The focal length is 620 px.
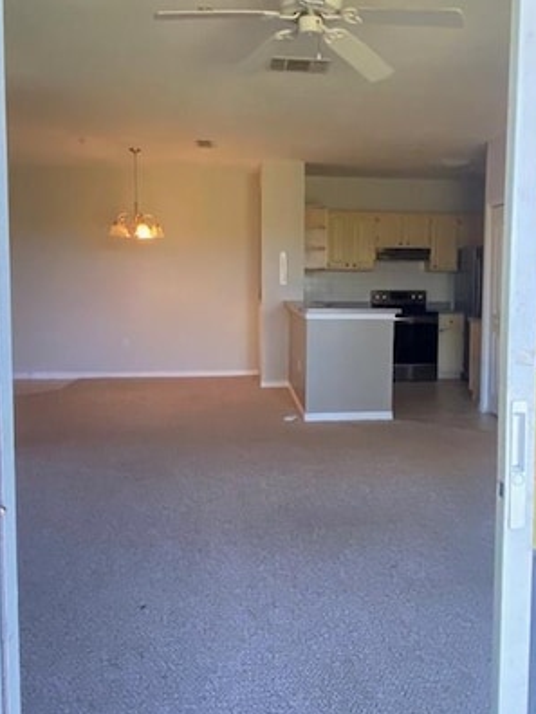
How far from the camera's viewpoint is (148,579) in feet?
9.64

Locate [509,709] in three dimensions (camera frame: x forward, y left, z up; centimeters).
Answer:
(94, -37, -53)

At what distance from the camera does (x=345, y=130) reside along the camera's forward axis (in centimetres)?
544

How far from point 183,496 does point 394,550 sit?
1.44 m

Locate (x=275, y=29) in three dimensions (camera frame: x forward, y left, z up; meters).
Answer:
(3.19, -0.05, 1.73)

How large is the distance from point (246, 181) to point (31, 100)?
3474mm

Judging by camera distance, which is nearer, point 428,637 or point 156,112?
point 428,637

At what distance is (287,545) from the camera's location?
323cm

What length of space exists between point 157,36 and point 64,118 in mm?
2257

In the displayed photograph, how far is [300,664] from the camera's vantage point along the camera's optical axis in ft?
7.37

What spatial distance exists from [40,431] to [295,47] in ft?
12.7

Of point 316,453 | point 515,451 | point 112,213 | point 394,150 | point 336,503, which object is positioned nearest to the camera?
point 515,451

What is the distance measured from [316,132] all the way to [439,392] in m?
3.41

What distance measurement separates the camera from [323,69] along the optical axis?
3.76m

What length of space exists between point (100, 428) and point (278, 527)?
2.72 m

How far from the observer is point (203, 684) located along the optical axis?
2.17 metres

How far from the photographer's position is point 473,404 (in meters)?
6.54

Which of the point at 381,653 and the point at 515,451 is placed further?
the point at 381,653

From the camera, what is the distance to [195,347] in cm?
822

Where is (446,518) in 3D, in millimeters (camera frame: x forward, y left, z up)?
(3499, -1025, -903)

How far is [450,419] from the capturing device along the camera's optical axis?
585cm

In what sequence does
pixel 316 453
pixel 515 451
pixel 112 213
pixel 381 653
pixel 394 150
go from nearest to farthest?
pixel 515 451 → pixel 381 653 → pixel 316 453 → pixel 394 150 → pixel 112 213

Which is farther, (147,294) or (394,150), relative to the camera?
(147,294)
